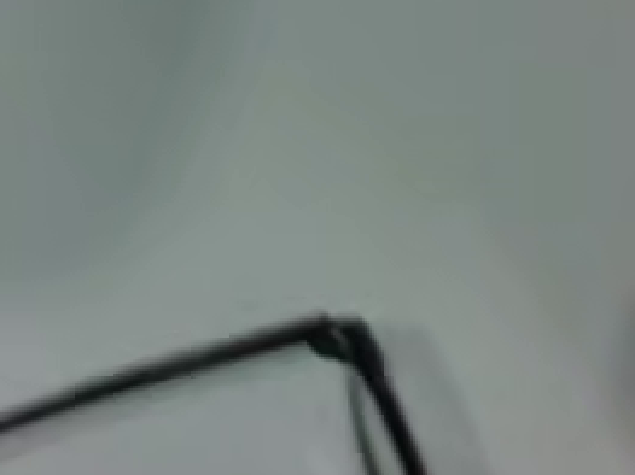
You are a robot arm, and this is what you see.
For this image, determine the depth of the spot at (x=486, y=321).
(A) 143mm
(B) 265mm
B
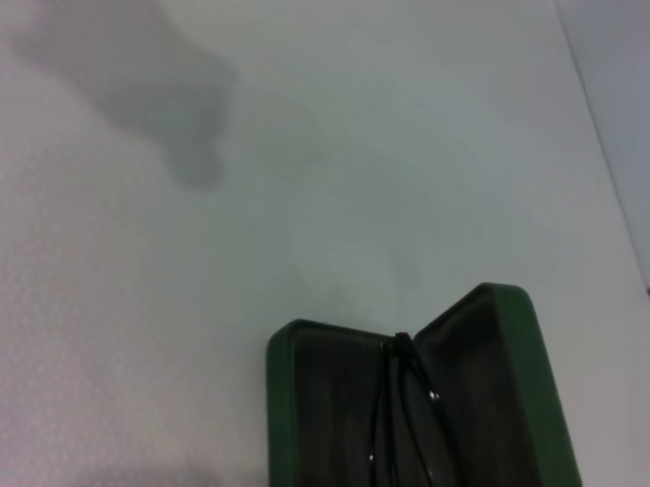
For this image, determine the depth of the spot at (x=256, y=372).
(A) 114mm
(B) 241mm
B
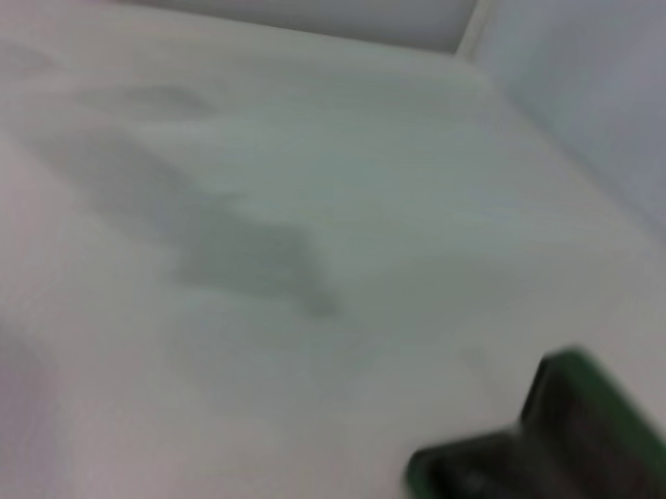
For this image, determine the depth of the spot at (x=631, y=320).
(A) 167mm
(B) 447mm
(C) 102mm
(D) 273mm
B
